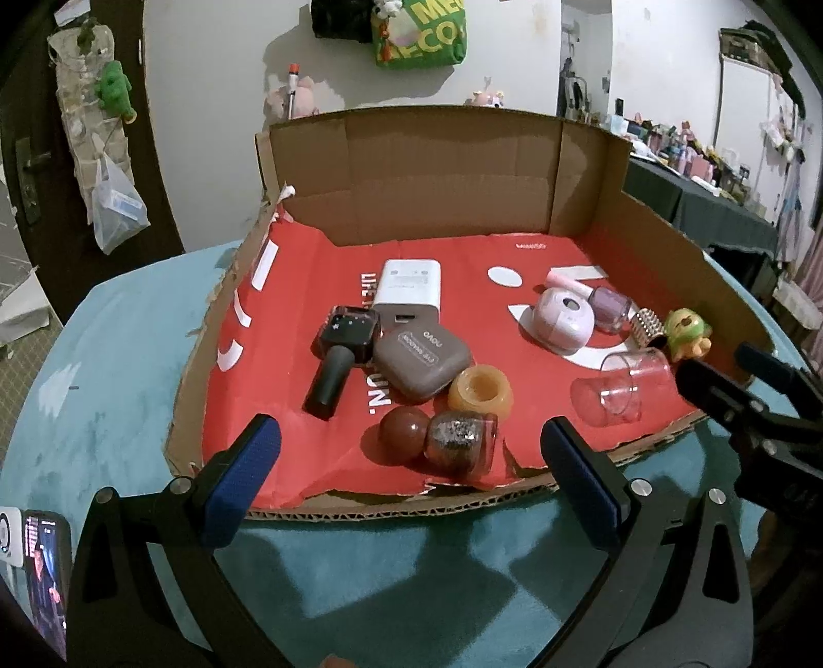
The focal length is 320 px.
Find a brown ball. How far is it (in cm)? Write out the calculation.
Pixel: (404, 434)
Edge pixels: (378, 429), (425, 439)
Size in pixels = √((425 − 378)² + (439 − 429)²) = 48 px
True size ≈ 2.2 cm
Depth = focal length × true size / size in pixels = 320 × 2.2 / 48 = 14.7 cm
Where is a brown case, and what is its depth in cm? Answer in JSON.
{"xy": [422, 363], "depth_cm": 17.3}
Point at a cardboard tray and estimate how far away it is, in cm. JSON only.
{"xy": [443, 154], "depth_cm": 26.1}
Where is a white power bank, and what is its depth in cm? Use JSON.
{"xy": [409, 291], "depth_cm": 21.1}
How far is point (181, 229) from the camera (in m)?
1.164
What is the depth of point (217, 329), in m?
0.138
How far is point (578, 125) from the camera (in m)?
0.240
